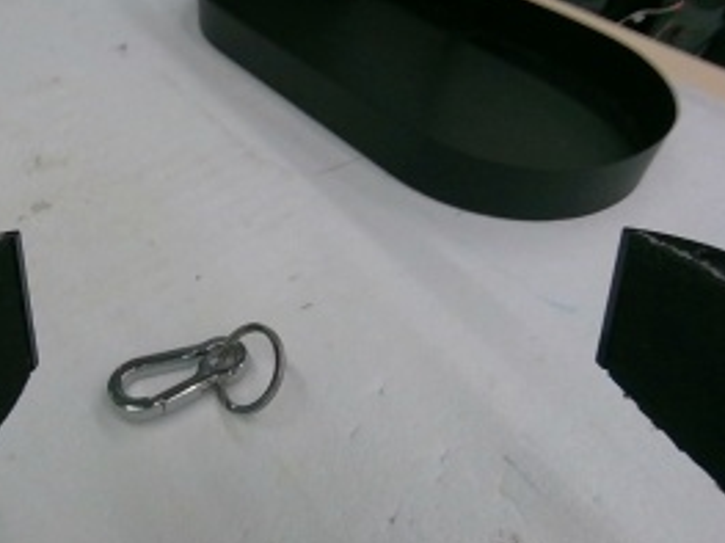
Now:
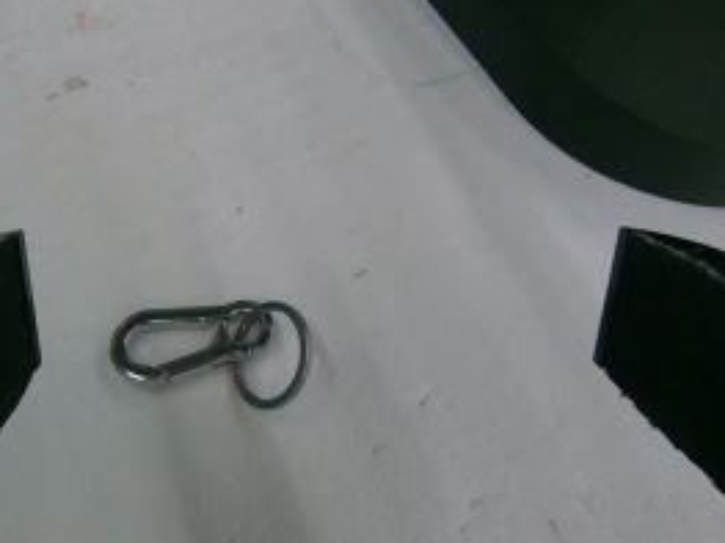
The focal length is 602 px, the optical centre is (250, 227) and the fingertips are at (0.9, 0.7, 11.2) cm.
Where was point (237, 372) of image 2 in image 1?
[221, 393]
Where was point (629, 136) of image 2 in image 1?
[480, 175]
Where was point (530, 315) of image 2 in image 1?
[445, 312]
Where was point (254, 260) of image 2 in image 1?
[218, 310]
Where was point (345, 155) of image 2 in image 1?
[275, 226]
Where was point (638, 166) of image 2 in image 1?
[495, 199]
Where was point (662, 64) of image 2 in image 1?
[491, 137]
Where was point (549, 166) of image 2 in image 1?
[430, 212]
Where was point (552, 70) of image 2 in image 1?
[414, 140]
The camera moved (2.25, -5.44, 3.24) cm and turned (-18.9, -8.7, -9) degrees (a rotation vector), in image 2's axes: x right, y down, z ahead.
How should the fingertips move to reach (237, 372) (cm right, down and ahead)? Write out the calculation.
Same point in image 1: (221, 393)
Lens distortion: small
Corrected for the turn = (221, 393) rotated by (18.9, 8.7, 9) degrees = (303, 192)
Shift in y = 192 - 372 = -180 px
Pixels from centre = 192 - 227 = -35 px
Depth = (focal length × move down - pixels from centre × move ahead) / shift = (602 × (-5.44) - (-35) × 3.24) / (-180) = (-3274.88 - (-113.4)) / (-180) = -3161.48 / (-180) = 17.6 cm
Right of the camera = (x - centre x) × depth / focal length = (237 - 250) × 17.6 / 602 = -0.4 cm
Down from the camera = (y - centre y) × depth / focal length = (372 - 227) × 17.6 / 602 = 4.2 cm
From the fingertips = (right, down, depth) - fingertips = (-0.4, 4.2, 17.6) - (0.9, 0.7, 11.2) = (-1.3, 3.5, 6.4) cm
Would closing now pinch that exact spot? no
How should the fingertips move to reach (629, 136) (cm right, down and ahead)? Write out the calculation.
Same point in image 1: (480, 175)
Lens distortion: small
Corrected for the turn = (480, 175) rotated by (18.9, 8.7, 9) degrees = (641, 1)
Shift in y = 1 - 136 = -135 px
Pixels from centre = 1 - 227 = -226 px
Depth = (focal length × move down - pixels from centre × move ahead) / shift = (602 × (-5.44) - (-226) × 3.24) / (-135) = (-3274.88 - (-732.24)) / (-135) = -2542.64 / (-135) = 18.8 cm
Right of the camera ≈ 12.0 cm
Down from the camera ≈ -2.9 cm
From the fingertips = (right, down, depth) - fingertips = (12.0, -2.9, 18.8) - (0.9, 0.7, 11.2) = (11.1, -3.6, 7.6) cm
Would closing now pinch that exact spot? no
